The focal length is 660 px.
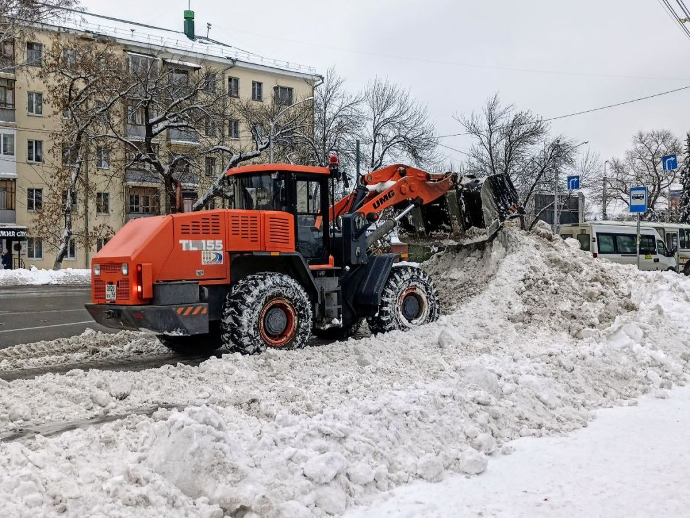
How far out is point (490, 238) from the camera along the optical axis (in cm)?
1135

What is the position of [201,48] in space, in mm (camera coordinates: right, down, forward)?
(-9990, -14626, 45562)

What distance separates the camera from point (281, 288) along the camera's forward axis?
26.3ft

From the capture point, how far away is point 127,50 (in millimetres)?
40500

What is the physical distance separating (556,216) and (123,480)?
34362 millimetres

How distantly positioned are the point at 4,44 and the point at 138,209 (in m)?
15.2

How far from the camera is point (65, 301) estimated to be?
17.6m

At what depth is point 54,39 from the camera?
1378 inches

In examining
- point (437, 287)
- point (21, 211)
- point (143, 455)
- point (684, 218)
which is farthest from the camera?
point (684, 218)

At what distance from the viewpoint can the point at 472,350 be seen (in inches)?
314

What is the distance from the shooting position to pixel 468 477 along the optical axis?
446 centimetres

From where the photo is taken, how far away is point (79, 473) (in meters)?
3.71

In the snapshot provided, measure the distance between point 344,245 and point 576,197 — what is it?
115ft

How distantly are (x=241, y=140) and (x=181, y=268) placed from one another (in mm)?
38561

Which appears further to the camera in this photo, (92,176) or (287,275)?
(92,176)

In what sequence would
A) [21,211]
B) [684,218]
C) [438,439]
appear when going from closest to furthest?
[438,439], [21,211], [684,218]

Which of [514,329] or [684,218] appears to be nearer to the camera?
[514,329]

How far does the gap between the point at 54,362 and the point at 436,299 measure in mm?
5396

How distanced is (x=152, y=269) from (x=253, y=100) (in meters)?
38.4

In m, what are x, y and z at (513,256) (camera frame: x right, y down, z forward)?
(2.77, -0.04, 10.80)

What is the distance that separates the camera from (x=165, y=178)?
92.7 ft

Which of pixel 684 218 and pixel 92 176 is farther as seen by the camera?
pixel 684 218

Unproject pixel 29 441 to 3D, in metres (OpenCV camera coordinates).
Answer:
(-2.09, 1.21, 4.36)
